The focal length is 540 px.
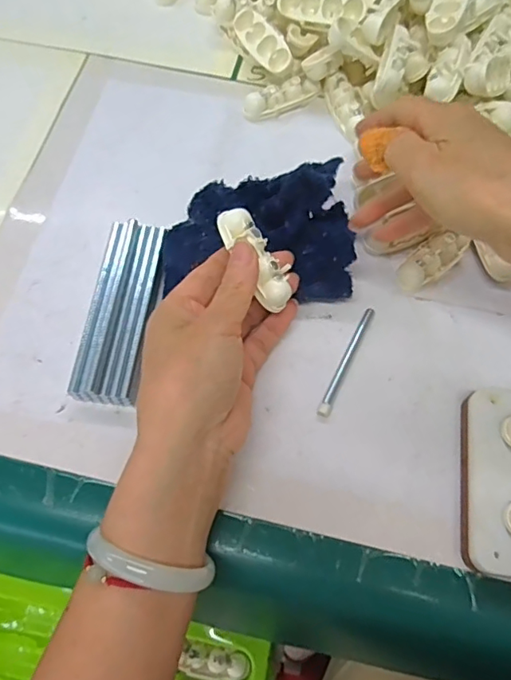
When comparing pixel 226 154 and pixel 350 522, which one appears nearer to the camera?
pixel 350 522

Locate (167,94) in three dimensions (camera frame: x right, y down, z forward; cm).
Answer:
(-6.8, -19.0, 42.2)

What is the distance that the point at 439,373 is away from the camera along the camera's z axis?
331 millimetres

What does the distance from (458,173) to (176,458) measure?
0.18 meters

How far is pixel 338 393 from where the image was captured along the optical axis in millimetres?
324

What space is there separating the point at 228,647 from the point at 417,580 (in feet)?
0.67

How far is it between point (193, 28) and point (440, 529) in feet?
1.39

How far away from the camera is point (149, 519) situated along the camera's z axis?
0.24m

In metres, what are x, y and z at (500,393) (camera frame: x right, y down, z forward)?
(0.139, 0.031, 0.308)

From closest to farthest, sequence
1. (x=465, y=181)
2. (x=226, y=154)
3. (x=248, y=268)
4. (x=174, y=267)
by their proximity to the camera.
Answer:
(x=465, y=181) → (x=248, y=268) → (x=174, y=267) → (x=226, y=154)

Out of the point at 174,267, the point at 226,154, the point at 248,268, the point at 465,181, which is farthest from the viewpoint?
the point at 226,154

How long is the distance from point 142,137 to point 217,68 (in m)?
0.09

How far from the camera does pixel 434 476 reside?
0.31m

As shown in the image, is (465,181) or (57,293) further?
(57,293)

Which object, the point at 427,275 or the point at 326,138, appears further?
the point at 326,138

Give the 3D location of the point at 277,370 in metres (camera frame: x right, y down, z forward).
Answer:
(0.014, 0.019, 0.333)

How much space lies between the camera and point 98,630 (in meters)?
0.23

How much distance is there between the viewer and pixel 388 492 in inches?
11.95

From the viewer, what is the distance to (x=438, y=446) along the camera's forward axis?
0.31m

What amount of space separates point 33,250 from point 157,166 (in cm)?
10.5

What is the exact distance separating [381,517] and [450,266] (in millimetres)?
169

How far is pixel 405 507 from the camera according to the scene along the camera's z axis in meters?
0.30

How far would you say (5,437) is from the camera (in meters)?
0.31
